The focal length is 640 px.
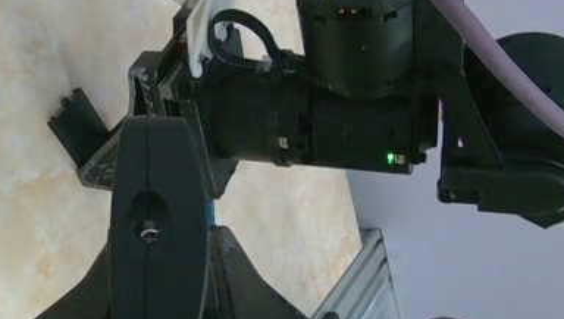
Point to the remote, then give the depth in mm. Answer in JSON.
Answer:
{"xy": [159, 231], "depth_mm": 85}

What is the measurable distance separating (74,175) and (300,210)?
1.131 feet

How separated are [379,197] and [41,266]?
60.9 cm

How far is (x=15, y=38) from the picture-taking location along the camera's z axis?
0.370m

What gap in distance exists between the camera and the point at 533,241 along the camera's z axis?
85.0cm

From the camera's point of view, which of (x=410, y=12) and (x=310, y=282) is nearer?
(x=410, y=12)

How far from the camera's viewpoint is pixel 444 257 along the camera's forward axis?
90.3cm

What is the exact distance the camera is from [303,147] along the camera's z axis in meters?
0.336

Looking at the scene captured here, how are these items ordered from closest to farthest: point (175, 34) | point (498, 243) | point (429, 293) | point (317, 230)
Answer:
point (175, 34) < point (317, 230) < point (498, 243) < point (429, 293)

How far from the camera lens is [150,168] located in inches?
3.47

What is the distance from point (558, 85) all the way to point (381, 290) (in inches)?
24.71

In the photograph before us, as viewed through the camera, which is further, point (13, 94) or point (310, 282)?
point (310, 282)

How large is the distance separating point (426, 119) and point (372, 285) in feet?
1.917

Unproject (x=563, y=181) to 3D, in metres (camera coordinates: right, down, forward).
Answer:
(0.119, 0.009, 0.295)

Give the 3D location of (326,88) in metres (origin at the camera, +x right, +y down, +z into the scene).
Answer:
(0.021, -0.035, 0.324)

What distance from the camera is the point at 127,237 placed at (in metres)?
0.084

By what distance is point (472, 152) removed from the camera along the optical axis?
0.302 m

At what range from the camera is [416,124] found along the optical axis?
1.044ft
